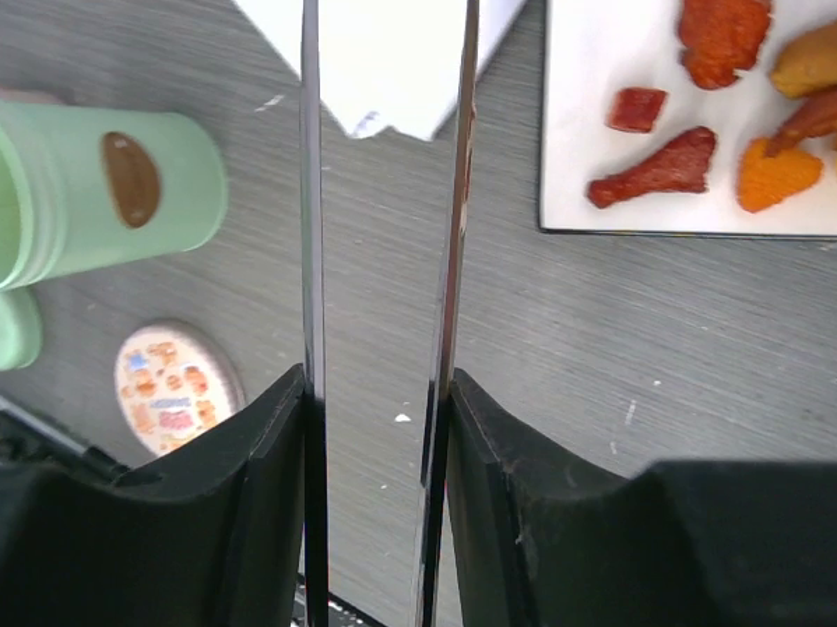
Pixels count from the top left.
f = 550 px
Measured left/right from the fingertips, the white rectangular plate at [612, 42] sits 4.6 inches to the right.
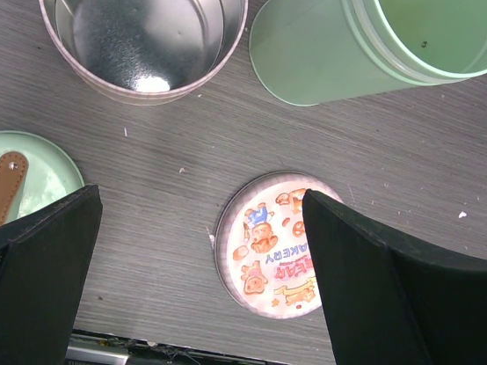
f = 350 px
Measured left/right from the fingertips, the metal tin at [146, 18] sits 1.9 inches to the left.
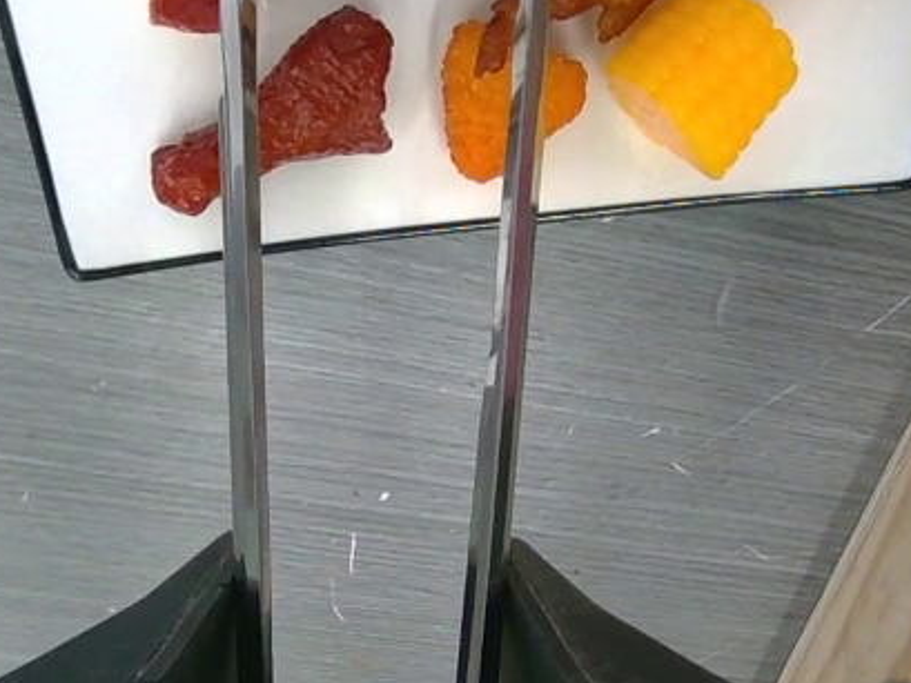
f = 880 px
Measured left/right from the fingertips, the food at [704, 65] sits 2.7 inches to the right.
